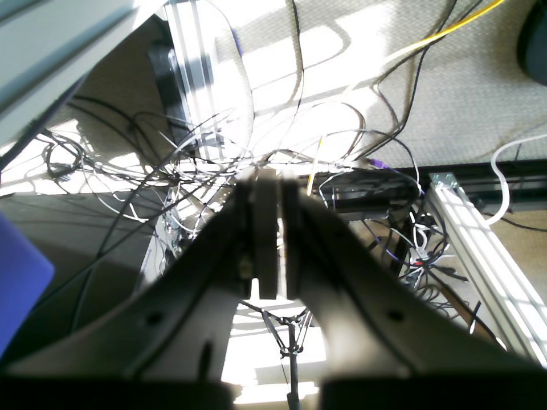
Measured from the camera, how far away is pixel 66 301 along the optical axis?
24.44 inches

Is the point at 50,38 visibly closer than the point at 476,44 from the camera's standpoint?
Yes

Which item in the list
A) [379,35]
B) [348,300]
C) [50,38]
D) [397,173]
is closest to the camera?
[348,300]

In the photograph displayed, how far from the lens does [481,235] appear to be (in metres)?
0.617

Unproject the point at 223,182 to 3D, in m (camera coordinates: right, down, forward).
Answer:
(-0.125, -0.057, 0.789)

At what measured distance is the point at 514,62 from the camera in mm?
597

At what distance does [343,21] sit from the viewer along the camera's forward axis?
54.1cm

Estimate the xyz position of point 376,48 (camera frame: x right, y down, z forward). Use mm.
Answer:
(190, -289, 573)

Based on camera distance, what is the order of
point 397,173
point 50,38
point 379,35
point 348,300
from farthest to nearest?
point 397,173 > point 379,35 > point 50,38 > point 348,300

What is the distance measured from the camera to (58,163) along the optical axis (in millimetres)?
747

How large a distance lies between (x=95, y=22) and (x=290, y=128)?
50.8cm

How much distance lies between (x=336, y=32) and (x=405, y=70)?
0.159 metres

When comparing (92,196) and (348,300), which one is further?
(92,196)

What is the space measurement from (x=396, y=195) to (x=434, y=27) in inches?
14.69

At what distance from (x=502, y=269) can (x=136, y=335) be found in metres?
0.674

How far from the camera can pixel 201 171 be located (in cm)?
75.8

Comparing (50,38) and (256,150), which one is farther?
(256,150)

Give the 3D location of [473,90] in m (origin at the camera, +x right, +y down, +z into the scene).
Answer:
(0.410, -0.236, 0.635)

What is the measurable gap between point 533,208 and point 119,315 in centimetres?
101.2

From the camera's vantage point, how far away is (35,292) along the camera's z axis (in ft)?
0.419

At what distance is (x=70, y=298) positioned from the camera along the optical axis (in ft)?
2.054

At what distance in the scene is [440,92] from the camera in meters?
0.637

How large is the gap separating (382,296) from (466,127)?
0.779 meters
